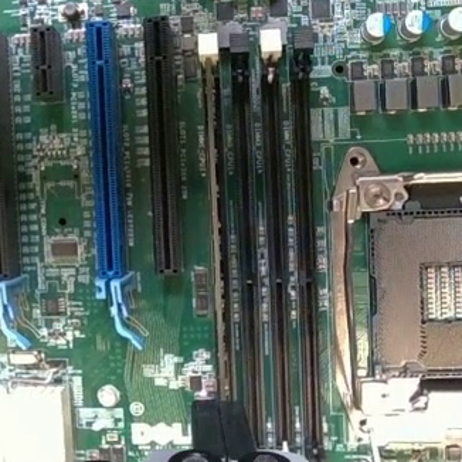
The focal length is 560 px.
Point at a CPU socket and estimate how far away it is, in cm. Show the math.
Location: (451, 285)
Opposite edges: (440, 172), (453, 432)
Size in the image = sqrt((453 - 440)**2 + (432 - 172)**2) = 260 px
Actual size ~ 8.8 cm
Depth = focal length * actual size / size in the image = 560 * 8.8 / 260 = 19.0 cm
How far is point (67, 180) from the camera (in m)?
0.208
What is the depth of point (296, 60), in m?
0.184
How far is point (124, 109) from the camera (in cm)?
20.5
